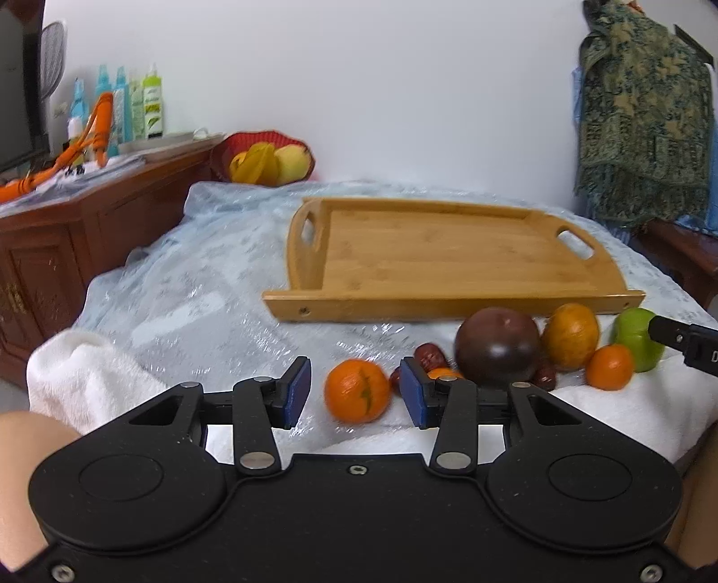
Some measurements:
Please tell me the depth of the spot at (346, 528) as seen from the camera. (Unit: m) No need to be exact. 0.04 meters.
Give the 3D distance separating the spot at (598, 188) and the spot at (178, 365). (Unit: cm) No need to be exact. 87 centimeters.
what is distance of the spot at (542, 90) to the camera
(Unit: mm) 665 millimeters.
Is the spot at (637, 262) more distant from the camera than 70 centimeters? No.
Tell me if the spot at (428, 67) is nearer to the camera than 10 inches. No.
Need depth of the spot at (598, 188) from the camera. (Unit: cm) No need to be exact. 63 centimeters.
